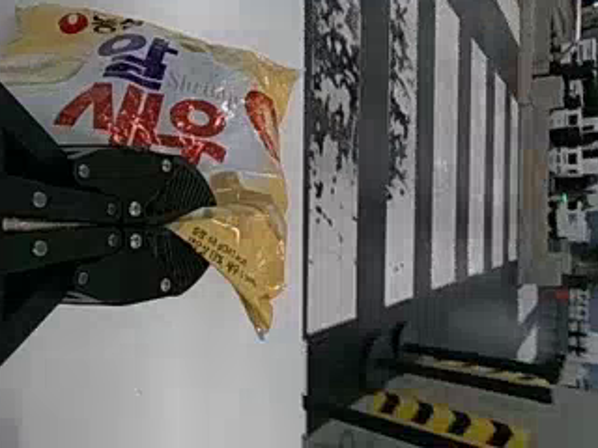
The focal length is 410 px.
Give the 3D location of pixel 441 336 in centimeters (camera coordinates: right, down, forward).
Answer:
(112.8, 89.5, 310.1)

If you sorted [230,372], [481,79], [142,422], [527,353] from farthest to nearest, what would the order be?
[527,353], [481,79], [230,372], [142,422]

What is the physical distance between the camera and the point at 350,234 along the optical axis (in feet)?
6.642

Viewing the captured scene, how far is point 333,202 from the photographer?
1.899 m

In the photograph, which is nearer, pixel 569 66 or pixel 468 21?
pixel 468 21

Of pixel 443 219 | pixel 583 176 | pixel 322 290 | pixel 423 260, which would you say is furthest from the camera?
pixel 583 176

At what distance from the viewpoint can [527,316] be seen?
6330 millimetres

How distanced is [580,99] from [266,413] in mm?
9022

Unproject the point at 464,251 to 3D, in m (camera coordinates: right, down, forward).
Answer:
(1.495, 0.246, 3.534)

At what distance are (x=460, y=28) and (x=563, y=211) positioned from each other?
18.846 feet

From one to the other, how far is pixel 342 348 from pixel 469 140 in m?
2.539

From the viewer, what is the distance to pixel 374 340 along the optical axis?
2186 millimetres

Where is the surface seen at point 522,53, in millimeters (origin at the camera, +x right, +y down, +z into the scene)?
(3194, -2457, 5465)

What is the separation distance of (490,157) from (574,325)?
33.841 ft

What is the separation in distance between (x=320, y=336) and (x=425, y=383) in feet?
3.154

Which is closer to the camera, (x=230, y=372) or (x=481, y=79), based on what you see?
(x=230, y=372)

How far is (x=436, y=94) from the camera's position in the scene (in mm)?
2908

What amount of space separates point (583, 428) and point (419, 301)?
1173 mm

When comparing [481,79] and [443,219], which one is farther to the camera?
[481,79]

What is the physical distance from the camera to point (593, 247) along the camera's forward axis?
36.479 feet

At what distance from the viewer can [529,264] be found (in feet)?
19.189

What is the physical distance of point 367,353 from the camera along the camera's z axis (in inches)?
84.59

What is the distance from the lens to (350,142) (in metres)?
2.007
